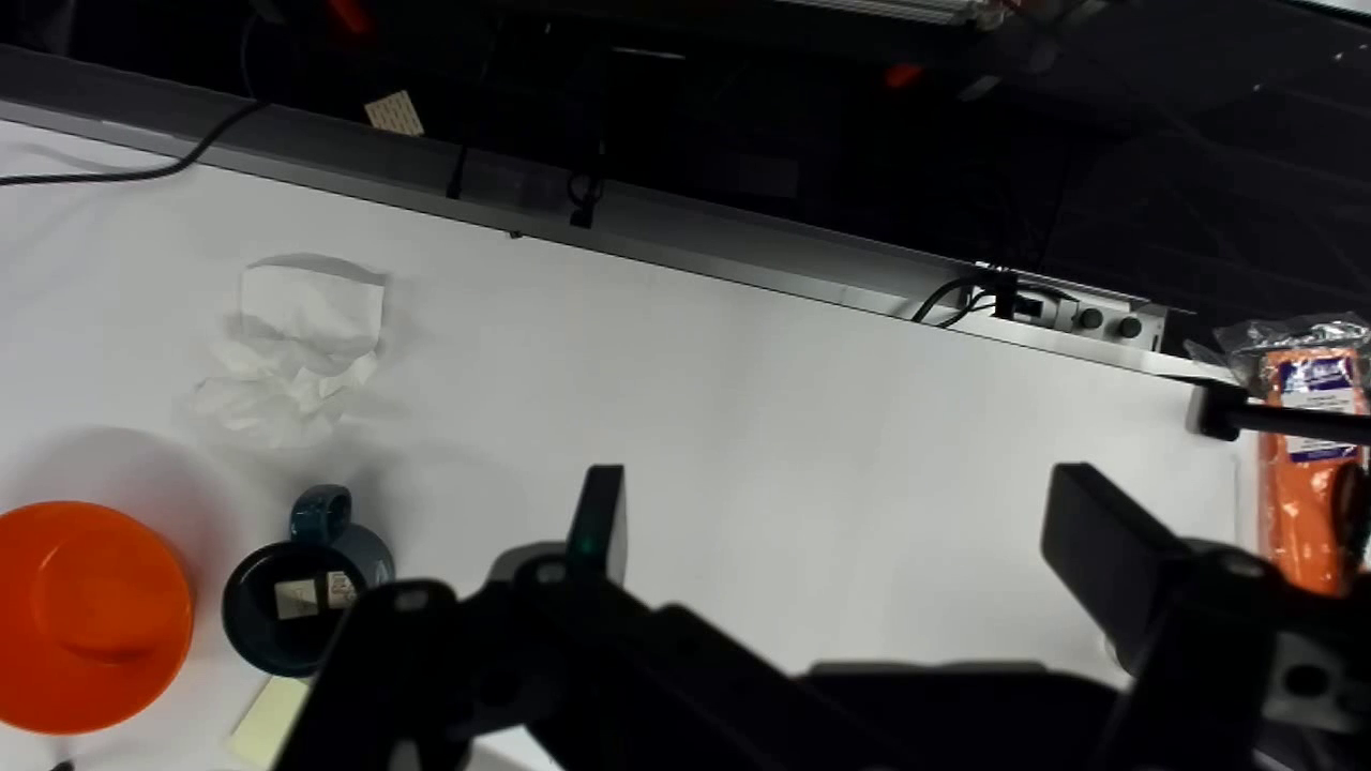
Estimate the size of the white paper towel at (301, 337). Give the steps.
Actual span ≈ 15.6 cm
Endpoints: (259, 444), (328, 273)
Span in the image = √((328 - 259)² + (444 - 273)²) = 184 px
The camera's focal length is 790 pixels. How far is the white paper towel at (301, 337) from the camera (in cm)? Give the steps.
Distance from the camera = focal length · actual span / span in the image = 790 · 15.6 / 184 = 67.0 cm
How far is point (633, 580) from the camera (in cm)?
69.8
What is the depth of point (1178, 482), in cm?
75.9
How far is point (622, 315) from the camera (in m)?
0.690
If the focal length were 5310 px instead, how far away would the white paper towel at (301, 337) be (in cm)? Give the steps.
Distance from the camera = focal length · actual span / span in the image = 5310 · 15.6 / 184 = 450.2 cm
